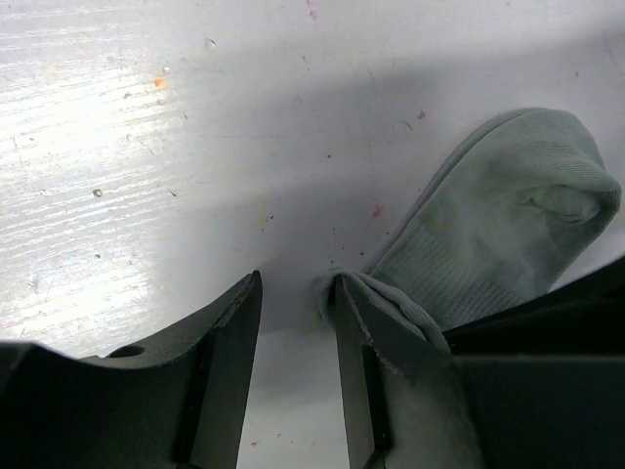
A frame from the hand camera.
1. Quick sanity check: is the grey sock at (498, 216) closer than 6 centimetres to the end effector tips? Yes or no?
no
